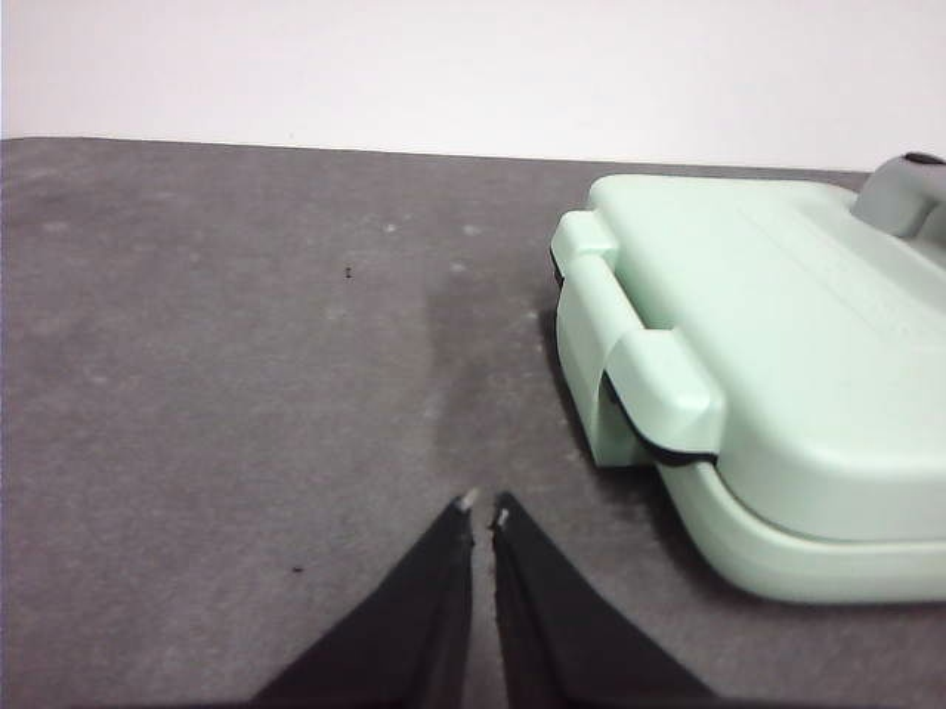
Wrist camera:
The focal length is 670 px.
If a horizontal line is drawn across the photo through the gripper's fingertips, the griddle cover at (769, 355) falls above it.
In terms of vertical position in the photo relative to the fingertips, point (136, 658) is further down.
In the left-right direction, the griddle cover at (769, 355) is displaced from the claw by 4 in right.
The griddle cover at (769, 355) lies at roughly 9 in from the camera.
